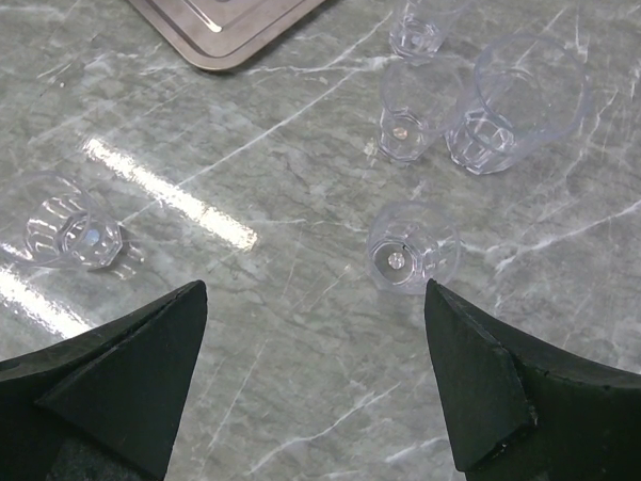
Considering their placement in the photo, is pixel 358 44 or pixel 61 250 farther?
pixel 358 44

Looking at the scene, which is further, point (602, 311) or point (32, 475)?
point (602, 311)

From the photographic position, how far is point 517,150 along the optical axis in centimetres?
37.5

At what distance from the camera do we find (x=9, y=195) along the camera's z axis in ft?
1.133

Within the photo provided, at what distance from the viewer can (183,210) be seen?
350mm

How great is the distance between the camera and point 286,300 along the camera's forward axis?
0.337 metres

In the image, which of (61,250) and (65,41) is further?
(65,41)

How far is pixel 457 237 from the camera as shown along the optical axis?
0.355 meters

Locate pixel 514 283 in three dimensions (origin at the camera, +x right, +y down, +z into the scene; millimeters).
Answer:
(164, 36, 349)

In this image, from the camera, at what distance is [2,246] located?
0.335 m

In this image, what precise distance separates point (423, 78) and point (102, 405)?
384mm

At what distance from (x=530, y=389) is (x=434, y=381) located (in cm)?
27.7

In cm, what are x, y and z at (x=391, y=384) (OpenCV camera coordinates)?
(5.6, 11.2, 32.6)

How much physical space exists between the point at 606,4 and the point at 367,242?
0.360 m

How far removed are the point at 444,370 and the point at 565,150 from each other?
344 mm

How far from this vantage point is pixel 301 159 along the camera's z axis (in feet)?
1.198

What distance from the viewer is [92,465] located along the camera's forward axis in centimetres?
8.0
